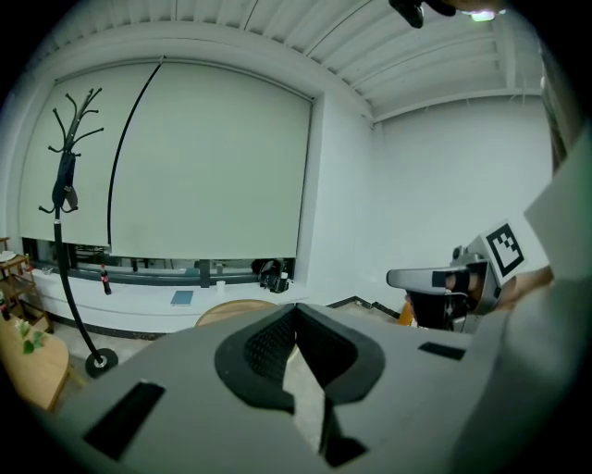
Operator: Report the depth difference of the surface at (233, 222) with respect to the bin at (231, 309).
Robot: The gap is 0.24 m.
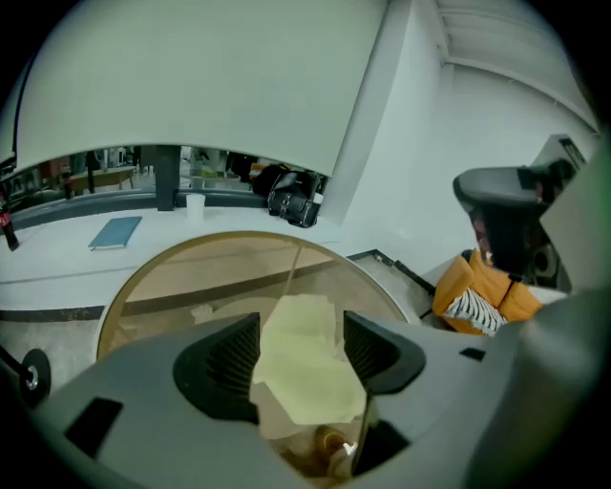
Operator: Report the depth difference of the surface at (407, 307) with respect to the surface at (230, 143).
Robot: The gap is 0.60 m.
